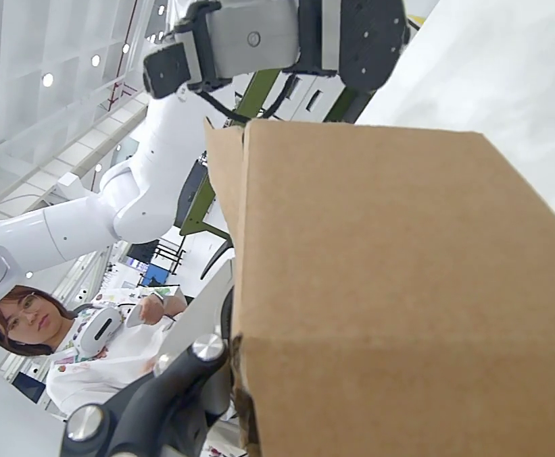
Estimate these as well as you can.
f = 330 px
**How far is the cardboard at pixel (407, 351) from where the picture was taken?**
Seen from the camera, the cardboard at pixel (407, 351) lies at a depth of 54 millimetres.

**Which one is less deep in the scene, point (64, 333) or point (32, 39)?**
The nearer to the camera, of point (64, 333) and point (32, 39), is point (64, 333).

**How much farther than point (524, 15) is point (107, 374) from the camera?**
The depth of point (107, 374) minus the depth of point (524, 15) comes out to 514 millimetres.

